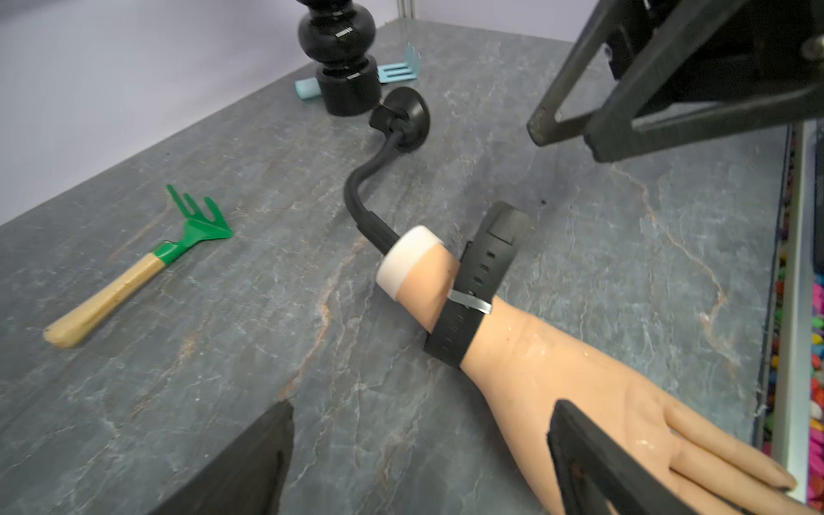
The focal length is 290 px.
shift to point the jaws at the small black rubber-strapped wristwatch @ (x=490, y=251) (cm; use signs: + is right and down): 3.7, -2.4
the small black rubber-strapped wristwatch distance along gripper axis (cm): 6.6
